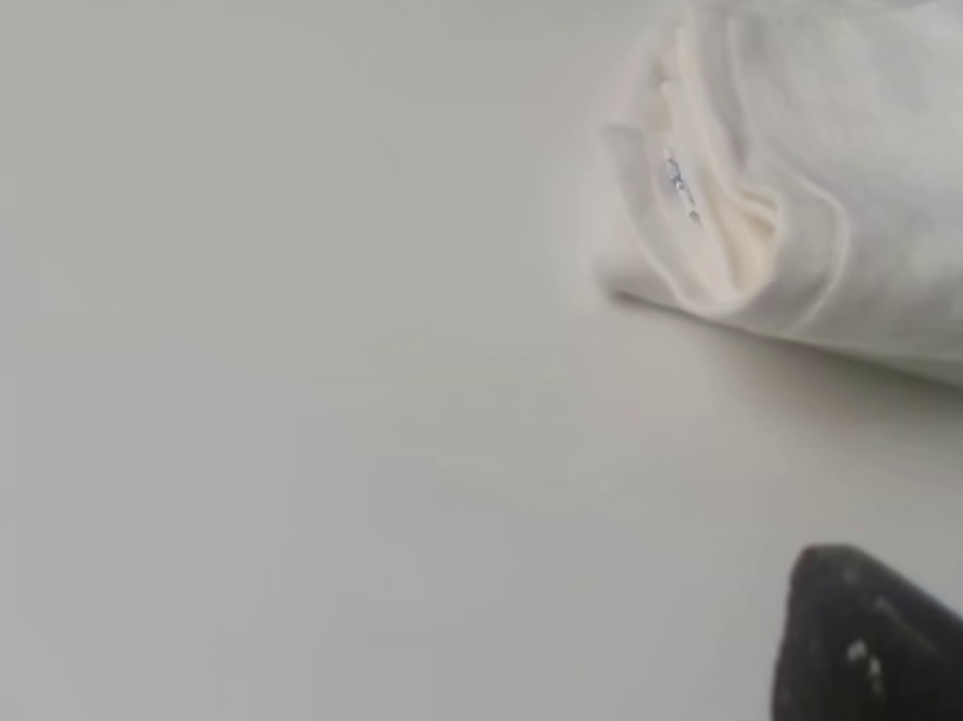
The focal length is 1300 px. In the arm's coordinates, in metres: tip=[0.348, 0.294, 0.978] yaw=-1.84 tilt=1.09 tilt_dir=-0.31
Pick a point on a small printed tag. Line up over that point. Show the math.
Small printed tag: at (677, 177)
Spot straight below the gripper: below the image
Offset right in the image ≈ 0.150 m
Offset up in the image ≈ 0.273 m
Image right, in the arm's axes = (cos(yaw), sin(yaw)) = (cos(-1.84), sin(-1.84)) = (-0.266, -0.964)
Image up, in the arm's axes = (-sin(yaw), cos(yaw)) = (0.964, -0.266)
Move = offset right · image right + offset up · image up = 0.150 · (-0.266, -0.964) + 0.273 · (0.964, -0.266) = (0.223, -0.217) m
New position = tip + move = (0.348, 0.294) + (0.223, -0.217) = (0.571, 0.077) m
Distance to move = √(0.223² + (-0.217)²) = 0.311 m
Lined up already (within 0.02 m)? 0.311 ≥ 0.02, so no
